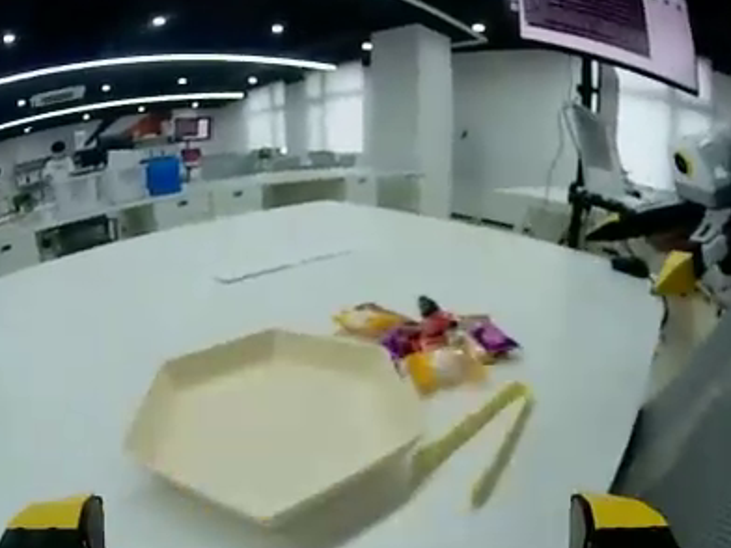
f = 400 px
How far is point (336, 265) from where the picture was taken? Approximately 69.3 cm.
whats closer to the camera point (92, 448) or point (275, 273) That's point (92, 448).
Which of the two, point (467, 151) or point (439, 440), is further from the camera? Point (467, 151) is deeper.
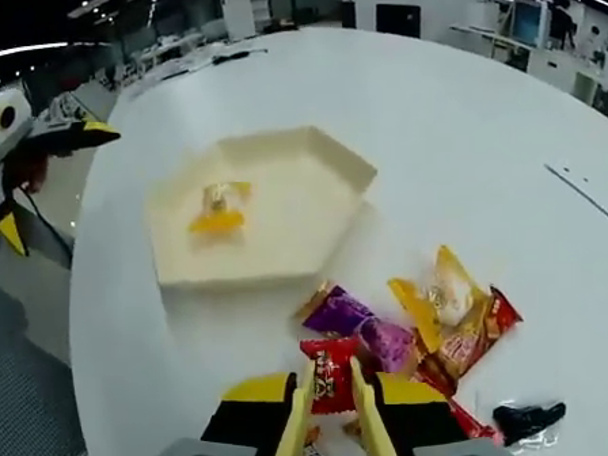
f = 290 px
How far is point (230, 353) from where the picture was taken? Approximately 17.9 cm.
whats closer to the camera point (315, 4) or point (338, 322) That's point (338, 322).
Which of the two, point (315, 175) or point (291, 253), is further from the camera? Point (315, 175) is deeper.
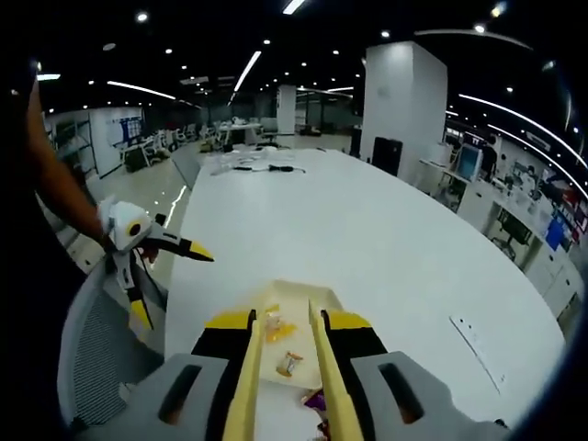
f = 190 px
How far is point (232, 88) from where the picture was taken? Approximately 499.3 cm.
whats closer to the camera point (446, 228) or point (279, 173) That's point (446, 228).
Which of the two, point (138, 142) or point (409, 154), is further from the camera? Point (138, 142) is deeper.
